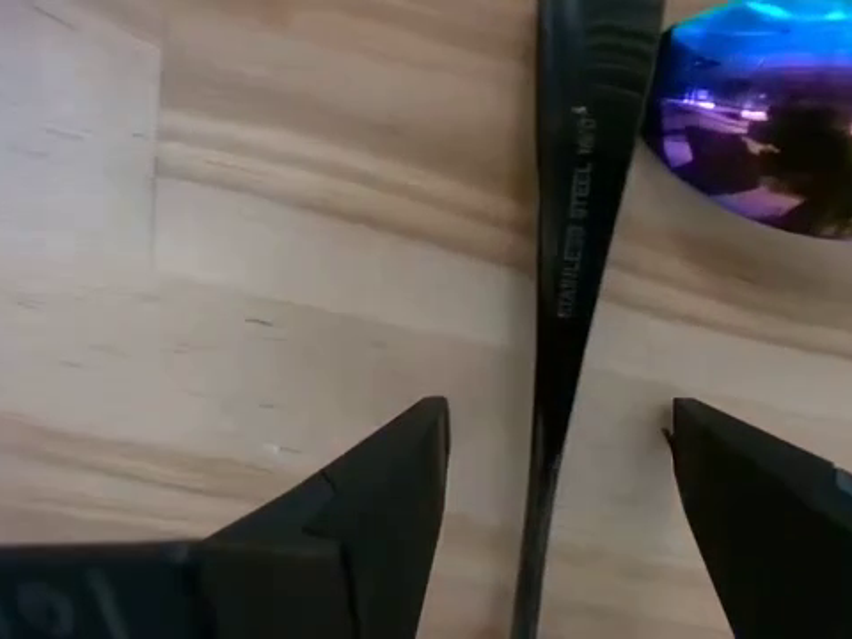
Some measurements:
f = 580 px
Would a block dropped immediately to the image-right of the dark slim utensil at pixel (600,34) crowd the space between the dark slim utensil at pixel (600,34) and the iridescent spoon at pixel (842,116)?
Yes

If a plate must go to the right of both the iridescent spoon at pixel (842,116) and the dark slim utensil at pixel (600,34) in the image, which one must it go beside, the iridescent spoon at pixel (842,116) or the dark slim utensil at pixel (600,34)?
The iridescent spoon

